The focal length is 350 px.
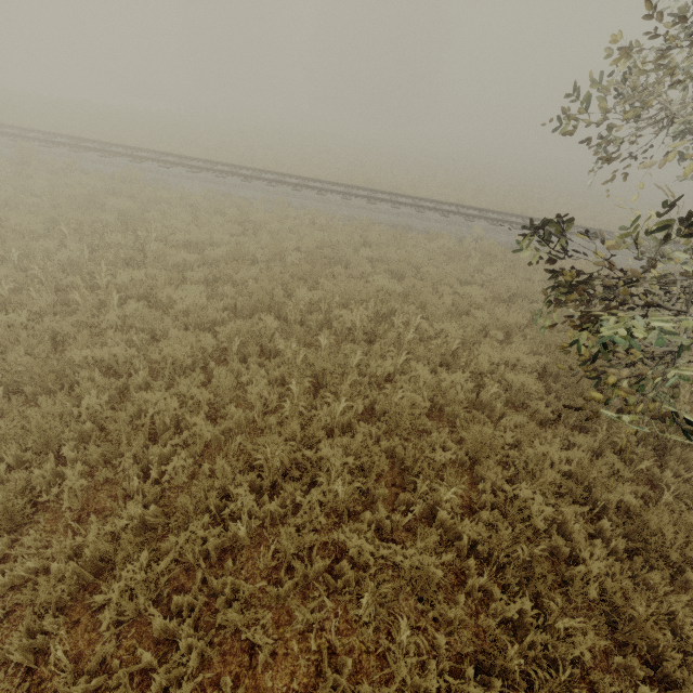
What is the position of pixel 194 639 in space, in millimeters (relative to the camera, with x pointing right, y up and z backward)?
(-1441, -2774, -3281)

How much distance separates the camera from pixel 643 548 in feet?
14.7

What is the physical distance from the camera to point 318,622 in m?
3.55

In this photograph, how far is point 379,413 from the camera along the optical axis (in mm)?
5785

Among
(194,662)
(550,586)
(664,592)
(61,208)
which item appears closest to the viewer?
(194,662)

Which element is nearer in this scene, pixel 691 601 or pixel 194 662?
pixel 194 662

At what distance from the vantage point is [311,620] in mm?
3451

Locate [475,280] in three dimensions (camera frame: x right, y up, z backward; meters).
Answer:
(4.03, 2.04, -10.79)

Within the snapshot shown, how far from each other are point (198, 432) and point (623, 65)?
826 cm

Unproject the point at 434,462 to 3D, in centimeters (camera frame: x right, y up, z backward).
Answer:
(132, -174, -518)

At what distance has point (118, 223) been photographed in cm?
1047

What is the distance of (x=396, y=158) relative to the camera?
29.6 metres

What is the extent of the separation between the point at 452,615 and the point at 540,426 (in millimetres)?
3955

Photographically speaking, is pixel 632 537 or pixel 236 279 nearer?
pixel 632 537

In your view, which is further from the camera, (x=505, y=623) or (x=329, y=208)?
(x=329, y=208)

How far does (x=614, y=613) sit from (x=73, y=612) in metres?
5.57

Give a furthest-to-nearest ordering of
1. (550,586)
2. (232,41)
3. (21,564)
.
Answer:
(232,41) > (550,586) > (21,564)

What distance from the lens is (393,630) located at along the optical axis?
3404mm

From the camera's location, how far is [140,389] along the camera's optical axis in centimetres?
548
